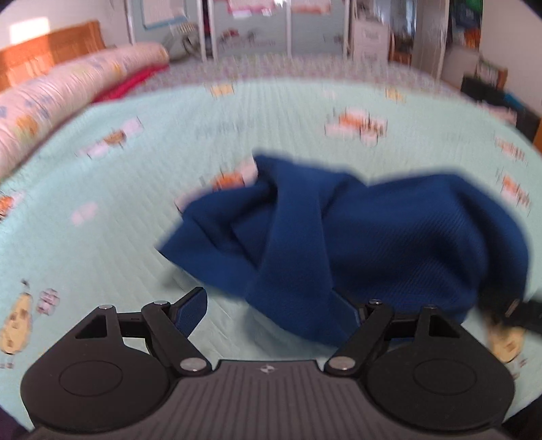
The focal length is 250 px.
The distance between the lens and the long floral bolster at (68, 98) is 53.6 cm.
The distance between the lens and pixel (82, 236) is 28.1 cm.
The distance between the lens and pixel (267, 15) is 160.7 cm.
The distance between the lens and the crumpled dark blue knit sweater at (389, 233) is 18.1 cm.
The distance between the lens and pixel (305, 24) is 167.9 cm.
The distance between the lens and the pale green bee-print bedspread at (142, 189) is 34.6 cm.
